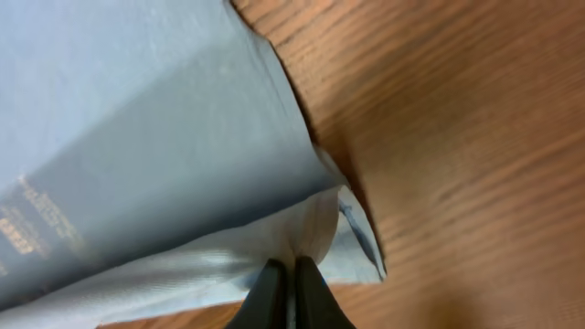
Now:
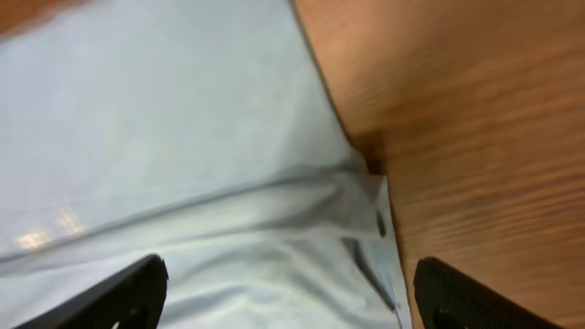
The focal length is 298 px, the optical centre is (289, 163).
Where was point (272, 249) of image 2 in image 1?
[214, 172]
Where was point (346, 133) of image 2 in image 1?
[244, 22]
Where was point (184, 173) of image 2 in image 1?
[109, 114]
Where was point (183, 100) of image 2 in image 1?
[84, 36]
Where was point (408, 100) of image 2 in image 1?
out of view
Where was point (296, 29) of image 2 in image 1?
out of view
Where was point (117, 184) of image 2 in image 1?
[54, 145]
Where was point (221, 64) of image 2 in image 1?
out of view
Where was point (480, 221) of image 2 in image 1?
[401, 80]
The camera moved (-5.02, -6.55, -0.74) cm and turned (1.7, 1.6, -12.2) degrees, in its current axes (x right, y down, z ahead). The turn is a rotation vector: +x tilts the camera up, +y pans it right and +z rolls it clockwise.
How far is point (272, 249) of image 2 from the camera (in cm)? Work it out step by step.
Same point in image 1: (214, 172)
Lens distortion: small
Without the rotation = (214, 172) rotated by (-1.7, -1.6, 12.2) degrees = (204, 164)
Disparity in y = 164 - 249 = -85 px
Pixels from centre = 164 - 163 = 1 px
Depth = (focal length * move down - pixels from centre * move ahead) / disparity = (298 * (-6.55) - 1 * (-0.74)) / (-85) = (-1951.9 - (-0.74)) / (-85) = -1951.16 / (-85) = 23.0 cm
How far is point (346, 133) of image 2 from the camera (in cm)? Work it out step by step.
Same point in image 1: (244, 22)
Lens distortion: small
Without the rotation = (244, 22) rotated by (-1.7, -1.6, 12.2) degrees = (266, 25)
Disparity in y = 25 - 133 = -108 px
Pixels from centre = 25 - 163 = -138 px
Depth = (focal length * move down - pixels from centre * move ahead) / disparity = (298 * (-6.55) - (-138) * (-0.74)) / (-108) = (-1951.9 - 102.12) / (-108) = -2054.02 / (-108) = 19.0 cm
